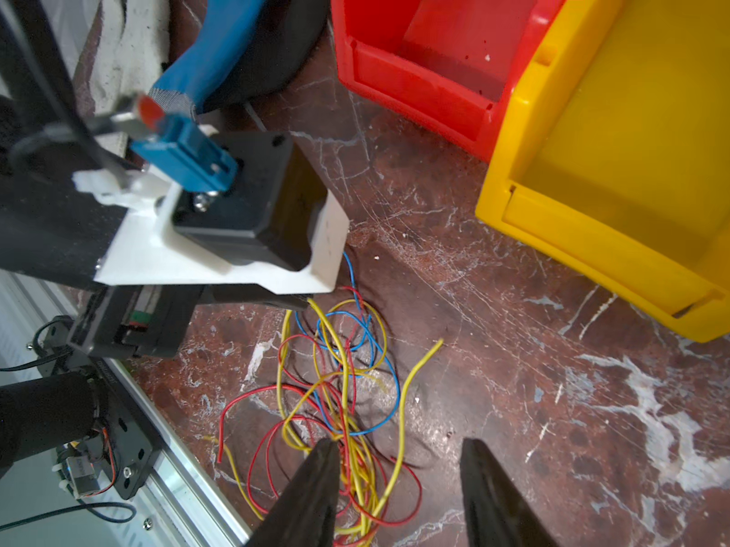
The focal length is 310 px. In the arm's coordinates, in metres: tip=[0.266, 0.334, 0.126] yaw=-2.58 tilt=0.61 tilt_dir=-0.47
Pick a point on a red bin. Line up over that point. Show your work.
Red bin: pixel (434, 58)
Spot straight below the gripper: (460, 366)
Gap right in the image ≈ -0.017 m
Gap up in the image ≈ 0.197 m
Image right, in the arm's axes = (cos(yaw), sin(yaw)) = (cos(-2.58), sin(-2.58)) = (-0.846, -0.533)
Image up, in the arm's axes = (-sin(yaw), cos(yaw)) = (0.533, -0.846)
Move = gap right · image right + gap up · image up = -0.017 · (-0.846, -0.533) + 0.197 · (0.533, -0.846) = (0.119, -0.158) m
Target = tip + move = (0.266, 0.334) + (0.119, -0.158) = (0.385, 0.176) m
Distance to move = √(0.119² + (-0.158)²) = 0.198 m
Lined up before the move (within 0.02 m)? 0.198 ≥ 0.02, so no
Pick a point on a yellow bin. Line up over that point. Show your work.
Yellow bin: pixel (668, 172)
Spot straight below the gripper: (460, 366)
Gap right in the image ≈ 0.114 m
Gap up in the image ≈ 0.108 m
Image right, in the arm's axes = (cos(yaw), sin(yaw)) = (cos(-2.58), sin(-2.58)) = (-0.846, -0.533)
Image up, in the arm's axes = (-sin(yaw), cos(yaw)) = (0.533, -0.846)
Move = gap right · image right + gap up · image up = 0.114 · (-0.846, -0.533) + 0.108 · (0.533, -0.846) = (-0.039, -0.152) m
Target = tip + move = (0.266, 0.334) + (-0.039, -0.152) = (0.227, 0.182) m
Distance to move = √((-0.039)² + (-0.152)²) = 0.157 m
Lined up before the move (within 0.02 m)? 0.157 ≥ 0.02, so no
